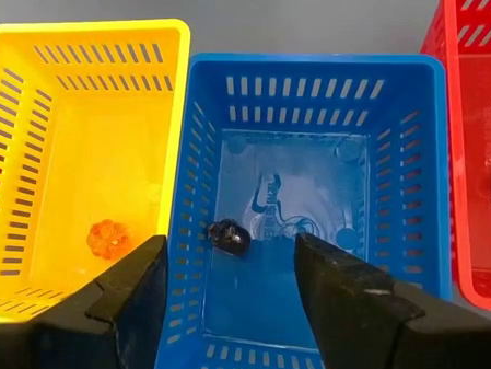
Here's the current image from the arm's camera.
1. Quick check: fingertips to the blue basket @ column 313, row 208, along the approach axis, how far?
Approximately 9.0 cm.
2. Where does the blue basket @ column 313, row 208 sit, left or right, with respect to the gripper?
The blue basket @ column 313, row 208? right.
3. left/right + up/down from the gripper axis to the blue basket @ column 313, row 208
In the end effector's frame, pointing the fingers straight at the blue basket @ column 313, row 208 calls for a shift of 5.5 cm to the right and 2.1 cm down.
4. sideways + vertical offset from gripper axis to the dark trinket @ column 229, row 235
You'd move 0.7 cm to the right and 3.1 cm down.
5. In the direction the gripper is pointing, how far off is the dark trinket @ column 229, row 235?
That'd be 7.5 cm.
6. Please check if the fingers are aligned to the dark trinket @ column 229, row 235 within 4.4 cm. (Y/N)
Y.
